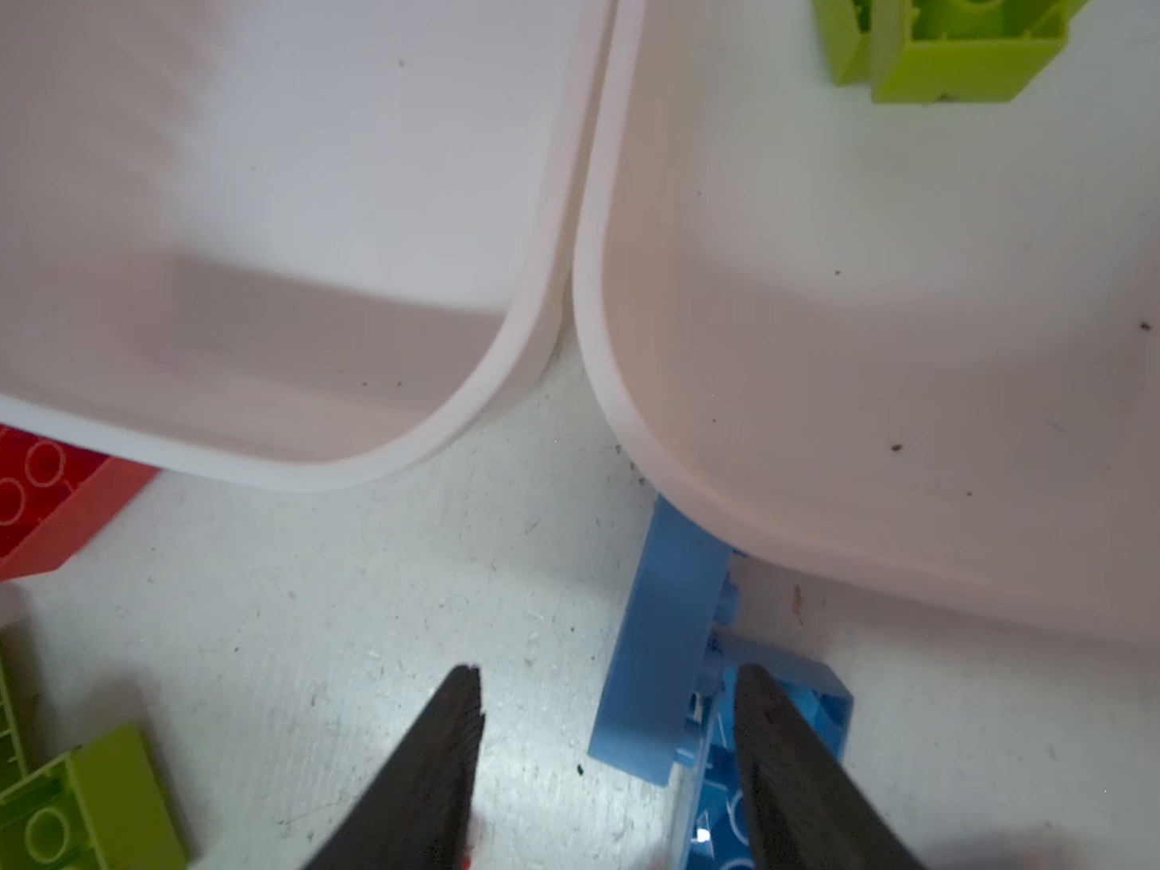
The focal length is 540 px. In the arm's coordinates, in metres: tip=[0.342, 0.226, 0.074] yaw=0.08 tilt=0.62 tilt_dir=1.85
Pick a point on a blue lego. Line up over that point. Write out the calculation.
Blue lego: pixel (671, 628)
Where the gripper would land: (615, 635)
Offset right in the image ≈ 0.013 m
Offset up in the image ≈ 0.002 m
Image right, in the arm's axes = (cos(yaw), sin(yaw)) = (cos(0.08), sin(0.08)) = (0.997, 0.080)
Image up, in the arm's axes = (-sin(yaw), cos(yaw)) = (-0.080, 0.997)
Move = offset right * image right + offset up * image up = 0.013 * (0.997, 0.080) + 0.002 * (-0.080, 0.997) = (0.013, 0.003) m
Goal = tip + move = (0.342, 0.226) + (0.013, 0.003) = (0.355, 0.229) m
Length of the move = sqrt(0.013^2 + 0.003^2) = 0.013 m
Lined up before moving (within 0.02 m)? 0.013 < 0.02, so yes
